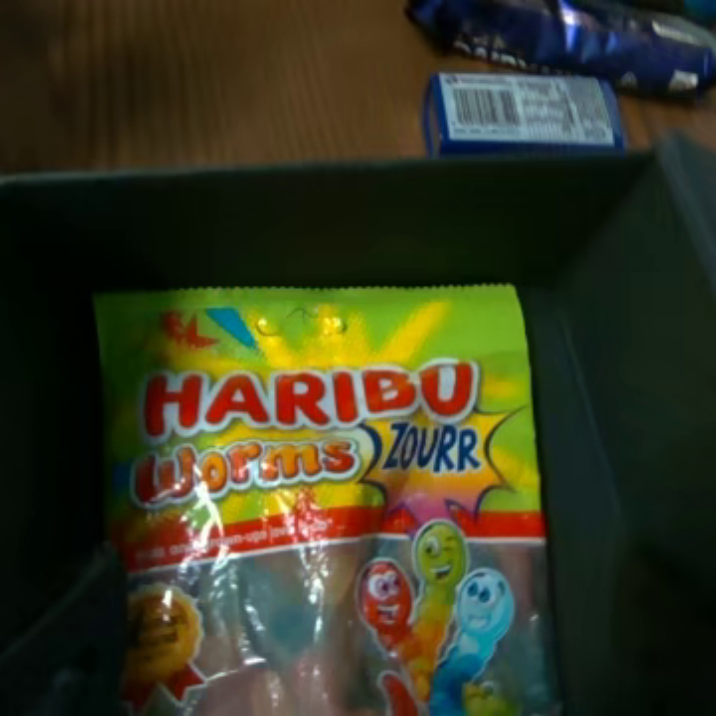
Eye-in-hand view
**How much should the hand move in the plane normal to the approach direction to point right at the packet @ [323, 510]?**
In the end effector's frame, pointing the fingers straight at the packet @ [323, 510] calls for a shift of 0.4 inches to the left and 1.9 inches down.

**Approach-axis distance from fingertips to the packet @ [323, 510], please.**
About 3.2 inches, forward only.

